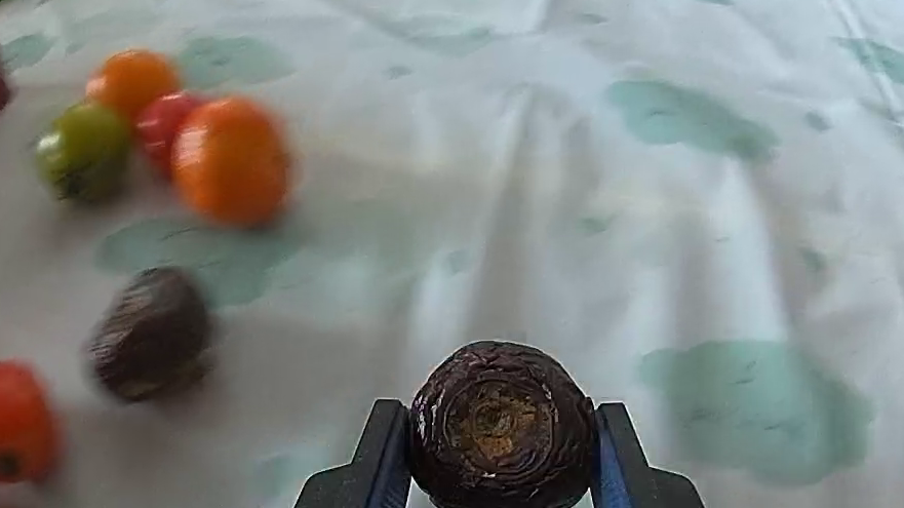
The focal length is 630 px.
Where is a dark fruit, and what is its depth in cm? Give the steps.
Pixel: (502, 446)
Endpoints: (411, 434), (595, 434)
Apparent span = 595 - 411 = 184 px
Real span ≈ 3.3 cm
Depth = focal length × real span / apparent span = 630 × 3.3 / 184 = 11.3 cm
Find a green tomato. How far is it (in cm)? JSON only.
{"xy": [85, 146], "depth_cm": 17.8}
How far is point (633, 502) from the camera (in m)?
0.087
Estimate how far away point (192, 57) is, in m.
0.261
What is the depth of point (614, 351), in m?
0.167
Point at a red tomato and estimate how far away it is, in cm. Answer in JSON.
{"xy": [0, 414], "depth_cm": 11.6}
